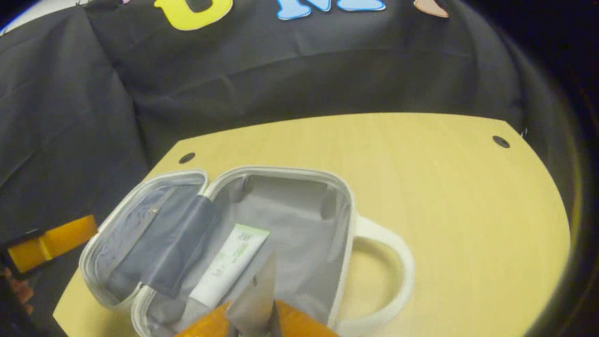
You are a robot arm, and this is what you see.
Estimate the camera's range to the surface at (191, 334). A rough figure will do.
7 cm, roughly.

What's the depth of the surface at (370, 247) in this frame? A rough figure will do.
Roughly 26 cm from the viewpoint.

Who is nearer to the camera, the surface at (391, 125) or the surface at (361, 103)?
Going with the surface at (391, 125).

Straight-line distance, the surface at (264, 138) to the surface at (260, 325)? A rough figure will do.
Straight line: 54 cm.

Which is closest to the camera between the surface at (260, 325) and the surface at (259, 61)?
The surface at (260, 325), by the look of it.

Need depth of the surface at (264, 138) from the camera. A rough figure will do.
Close to 59 cm.

